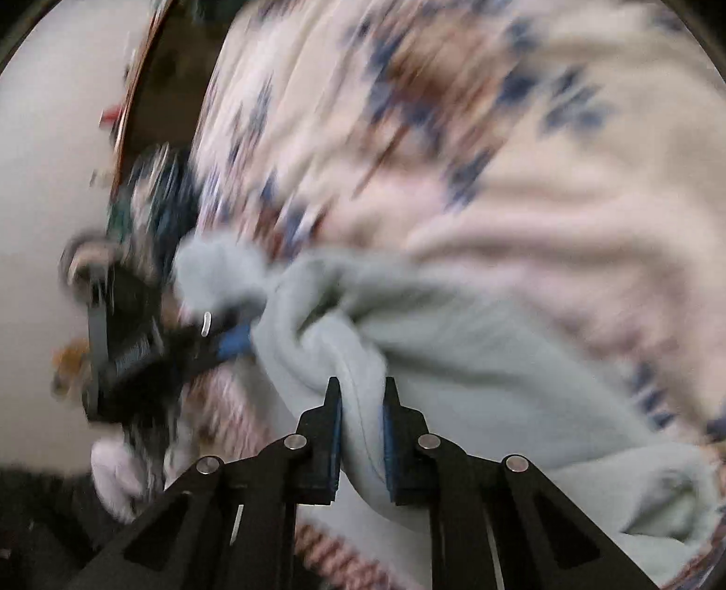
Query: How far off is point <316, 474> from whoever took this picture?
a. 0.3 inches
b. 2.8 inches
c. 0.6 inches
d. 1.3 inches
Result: b.
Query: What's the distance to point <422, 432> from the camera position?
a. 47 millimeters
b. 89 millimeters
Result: b.
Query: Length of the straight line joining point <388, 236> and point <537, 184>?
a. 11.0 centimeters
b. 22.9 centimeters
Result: a.
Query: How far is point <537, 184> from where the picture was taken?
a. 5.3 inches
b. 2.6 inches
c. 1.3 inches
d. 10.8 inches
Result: a.
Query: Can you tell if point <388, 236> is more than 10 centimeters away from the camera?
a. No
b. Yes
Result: b.
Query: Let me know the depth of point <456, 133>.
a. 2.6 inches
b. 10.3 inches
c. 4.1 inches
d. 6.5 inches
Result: d.
